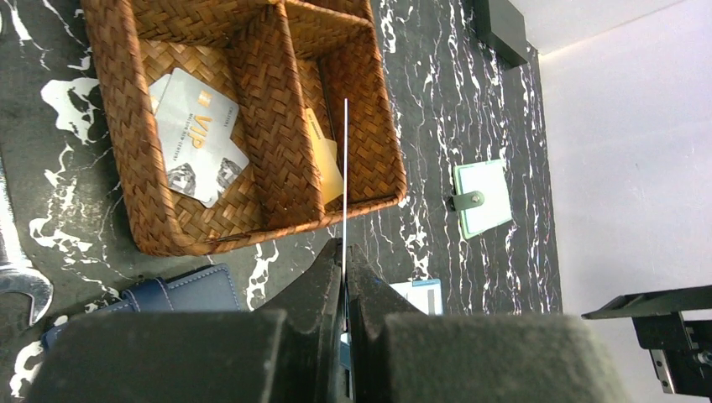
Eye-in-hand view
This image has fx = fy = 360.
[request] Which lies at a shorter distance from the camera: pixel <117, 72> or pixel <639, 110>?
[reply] The closer one is pixel <117, 72>.
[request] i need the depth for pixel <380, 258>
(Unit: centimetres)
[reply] Close to 39.1 centimeters.
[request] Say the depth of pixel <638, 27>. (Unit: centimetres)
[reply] 72.3 centimeters from the camera.
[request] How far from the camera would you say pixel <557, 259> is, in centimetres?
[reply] That's 77.8 centimeters.
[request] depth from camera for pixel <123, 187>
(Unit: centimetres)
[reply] Depth: 22.0 centimeters.
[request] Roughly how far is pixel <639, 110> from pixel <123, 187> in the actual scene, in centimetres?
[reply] Just about 88.6 centimeters.
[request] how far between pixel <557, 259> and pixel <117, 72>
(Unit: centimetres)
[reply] Looks like 84.1 centimeters.
